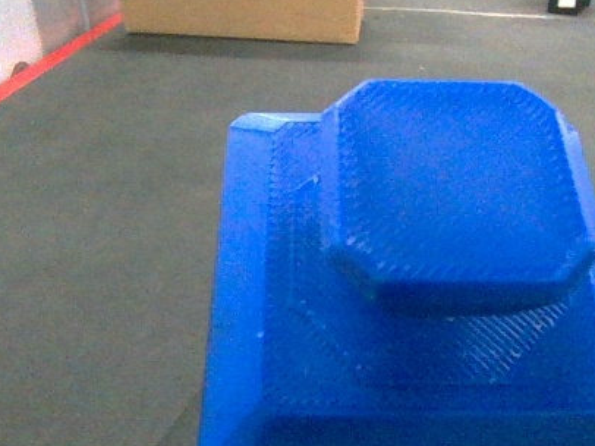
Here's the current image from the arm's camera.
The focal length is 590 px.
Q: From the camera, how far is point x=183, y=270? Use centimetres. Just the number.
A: 50.9
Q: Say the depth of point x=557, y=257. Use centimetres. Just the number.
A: 6.4
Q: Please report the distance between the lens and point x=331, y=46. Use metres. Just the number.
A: 1.140
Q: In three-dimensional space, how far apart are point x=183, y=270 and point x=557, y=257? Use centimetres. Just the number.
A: 46.3
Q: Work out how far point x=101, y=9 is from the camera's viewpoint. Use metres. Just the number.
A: 1.329
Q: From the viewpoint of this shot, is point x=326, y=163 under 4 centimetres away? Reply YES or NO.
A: NO.
